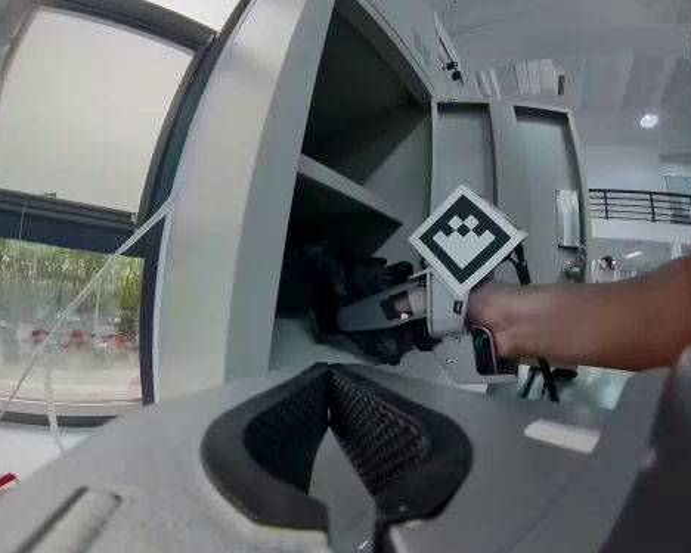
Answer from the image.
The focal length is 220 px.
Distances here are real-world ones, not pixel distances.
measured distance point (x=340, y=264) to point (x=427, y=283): 11.1 cm
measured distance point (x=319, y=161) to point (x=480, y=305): 50.1 cm
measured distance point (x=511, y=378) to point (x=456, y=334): 6.7 cm
